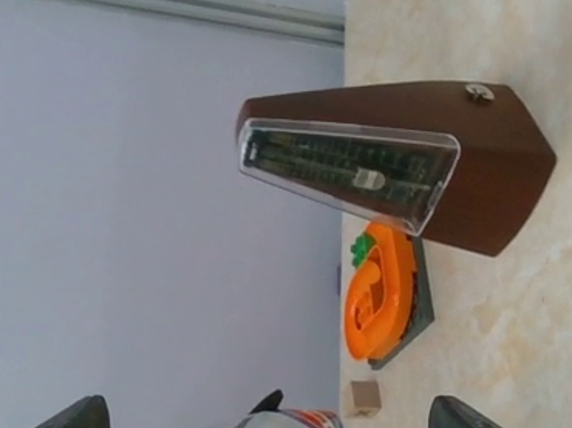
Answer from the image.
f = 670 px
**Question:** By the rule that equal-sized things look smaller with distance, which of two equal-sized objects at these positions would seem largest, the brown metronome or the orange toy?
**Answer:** the brown metronome

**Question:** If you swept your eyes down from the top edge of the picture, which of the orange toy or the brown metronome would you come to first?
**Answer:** the brown metronome

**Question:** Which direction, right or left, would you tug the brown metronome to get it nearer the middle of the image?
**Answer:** left

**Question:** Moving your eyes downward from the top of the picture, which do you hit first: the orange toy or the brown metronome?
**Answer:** the brown metronome

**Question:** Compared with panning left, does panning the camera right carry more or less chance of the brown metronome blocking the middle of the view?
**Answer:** more

